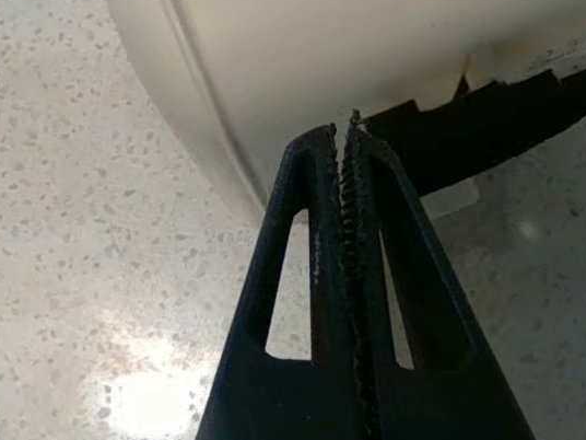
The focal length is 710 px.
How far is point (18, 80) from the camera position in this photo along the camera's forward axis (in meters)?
0.281

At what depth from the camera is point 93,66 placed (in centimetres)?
28.1

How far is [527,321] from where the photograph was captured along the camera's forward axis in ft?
0.890

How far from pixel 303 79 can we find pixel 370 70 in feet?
0.043

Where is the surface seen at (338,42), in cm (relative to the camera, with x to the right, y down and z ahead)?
(0.9, -3.3, 12.9)

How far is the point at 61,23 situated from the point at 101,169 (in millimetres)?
63

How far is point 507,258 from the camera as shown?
0.273 meters

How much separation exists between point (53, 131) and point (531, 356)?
20.6 cm

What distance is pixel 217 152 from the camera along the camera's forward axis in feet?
0.475

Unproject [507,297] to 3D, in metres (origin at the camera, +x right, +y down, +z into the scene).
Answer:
(0.082, 0.029, 0.272)

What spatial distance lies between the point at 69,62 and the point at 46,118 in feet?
0.080

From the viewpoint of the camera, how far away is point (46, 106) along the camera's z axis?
0.280m

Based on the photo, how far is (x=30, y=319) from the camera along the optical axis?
10.88 inches

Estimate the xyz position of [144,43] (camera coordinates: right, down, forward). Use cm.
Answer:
(-2.8, -3.4, 13.2)

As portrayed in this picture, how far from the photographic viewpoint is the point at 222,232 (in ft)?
0.909

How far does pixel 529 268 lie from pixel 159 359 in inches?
5.77

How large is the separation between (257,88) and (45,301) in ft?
0.590

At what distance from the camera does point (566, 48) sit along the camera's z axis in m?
0.158
